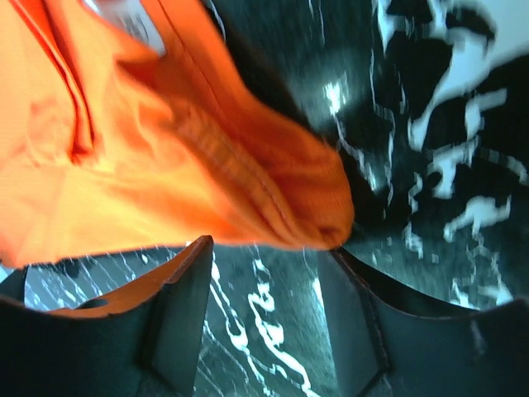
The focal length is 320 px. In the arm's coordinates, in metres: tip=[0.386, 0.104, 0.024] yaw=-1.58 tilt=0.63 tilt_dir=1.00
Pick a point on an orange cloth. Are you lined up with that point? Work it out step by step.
Orange cloth: at (133, 146)
Going straight down, the gripper lands at: (263, 244)
Error right in the picture ≈ -0.076 m
Error up in the picture ≈ 0.033 m
Picture right, in the arm's axes = (cos(yaw), sin(yaw)) = (cos(-1.58), sin(-1.58)) = (-0.009, -1.000)
Picture up, in the arm's axes = (-sin(yaw), cos(yaw)) = (1.000, -0.009)
Move = error right * picture right + error up * picture up = -0.076 * (-0.009, -1.000) + 0.033 * (1.000, -0.009) = (0.034, 0.076) m
New position = tip + move = (0.386, 0.104) + (0.034, 0.076) = (0.420, 0.180) m
Length of the move = sqrt(0.034^2 + 0.076^2) = 0.083 m
Lined up (within 0.02 m)? 0.083 >= 0.02, so no
